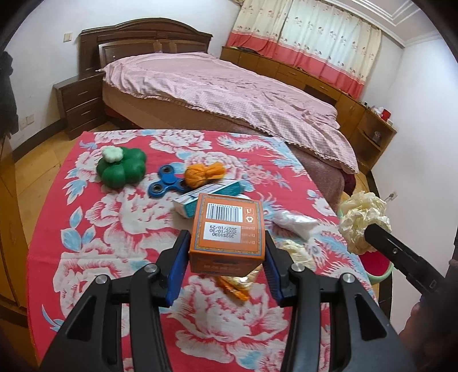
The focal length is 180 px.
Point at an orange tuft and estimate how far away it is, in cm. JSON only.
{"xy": [203, 174], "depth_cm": 27.7}
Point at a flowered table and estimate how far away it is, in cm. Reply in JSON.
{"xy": [114, 229], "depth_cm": 20.2}
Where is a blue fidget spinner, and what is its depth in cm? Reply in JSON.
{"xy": [169, 183], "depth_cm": 26.9}
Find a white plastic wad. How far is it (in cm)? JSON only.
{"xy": [295, 223], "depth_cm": 25.0}
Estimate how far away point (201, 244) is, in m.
0.09
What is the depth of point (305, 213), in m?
0.31
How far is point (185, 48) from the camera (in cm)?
179.4
